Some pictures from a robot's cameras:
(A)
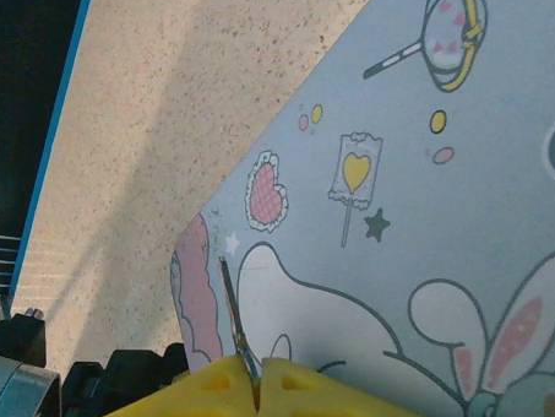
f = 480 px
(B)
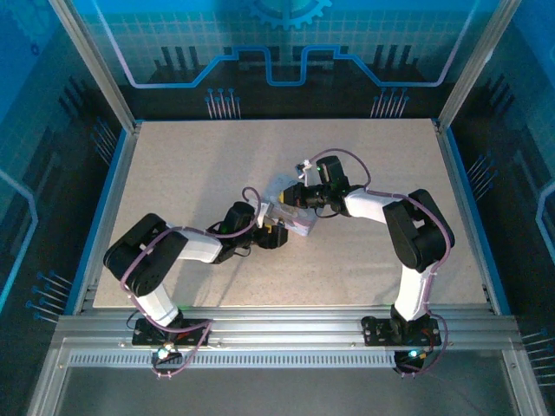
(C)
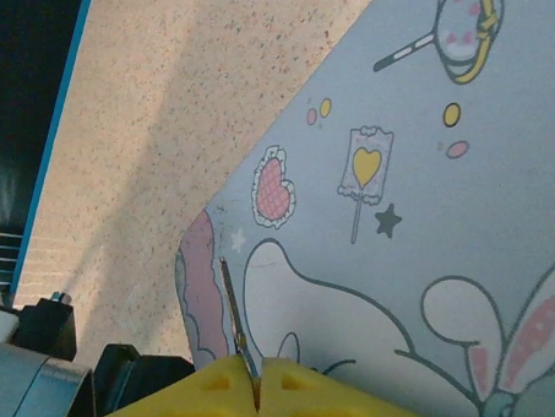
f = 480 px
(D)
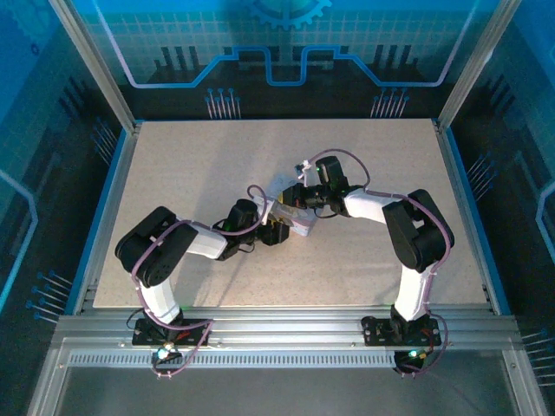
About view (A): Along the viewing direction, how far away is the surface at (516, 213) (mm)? 82
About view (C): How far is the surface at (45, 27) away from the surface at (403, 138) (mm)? 607
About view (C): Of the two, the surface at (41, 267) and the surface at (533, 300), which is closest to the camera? surface at (533, 300)
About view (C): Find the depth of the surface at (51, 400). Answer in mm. 95
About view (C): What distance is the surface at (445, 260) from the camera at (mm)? 89
